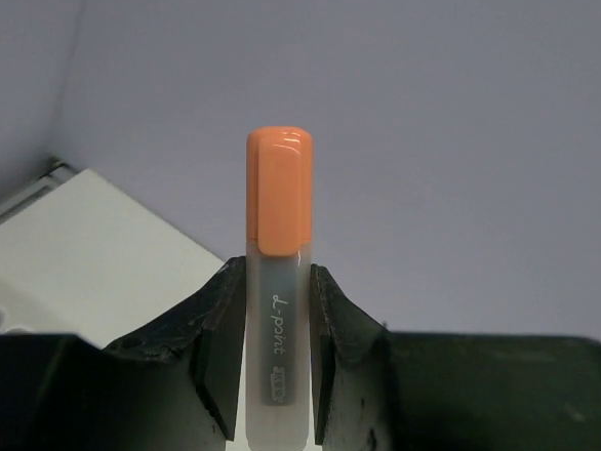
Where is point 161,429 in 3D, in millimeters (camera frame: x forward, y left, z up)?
(58, 20, -30)

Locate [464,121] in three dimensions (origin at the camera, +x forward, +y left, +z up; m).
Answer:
(0.377, -0.153, 0.097)

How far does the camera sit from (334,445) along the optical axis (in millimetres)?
72

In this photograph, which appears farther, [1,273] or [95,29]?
[95,29]

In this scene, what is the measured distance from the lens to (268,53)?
1.280 feet

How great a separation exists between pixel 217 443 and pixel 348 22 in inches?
14.07

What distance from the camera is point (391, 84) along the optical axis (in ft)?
1.23

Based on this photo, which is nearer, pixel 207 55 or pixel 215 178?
pixel 207 55

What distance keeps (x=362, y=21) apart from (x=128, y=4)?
0.23 meters

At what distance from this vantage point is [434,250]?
0.47 meters

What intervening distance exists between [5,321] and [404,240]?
0.38 m

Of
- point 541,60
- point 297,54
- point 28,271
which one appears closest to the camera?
point 541,60

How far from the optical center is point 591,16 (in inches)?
12.18

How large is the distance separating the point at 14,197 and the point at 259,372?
18.66 inches

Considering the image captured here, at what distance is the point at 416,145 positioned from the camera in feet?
1.32

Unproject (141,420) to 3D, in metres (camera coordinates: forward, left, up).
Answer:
(0.052, 0.021, -0.026)

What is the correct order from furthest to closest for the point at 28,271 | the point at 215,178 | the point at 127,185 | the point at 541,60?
the point at 127,185 → the point at 215,178 → the point at 28,271 → the point at 541,60

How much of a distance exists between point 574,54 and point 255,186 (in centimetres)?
32.9

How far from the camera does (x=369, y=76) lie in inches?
14.85

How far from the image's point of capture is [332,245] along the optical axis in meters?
0.50

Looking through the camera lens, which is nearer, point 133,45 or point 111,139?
point 133,45

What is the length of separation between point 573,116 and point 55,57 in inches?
20.17

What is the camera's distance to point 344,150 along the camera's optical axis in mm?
425
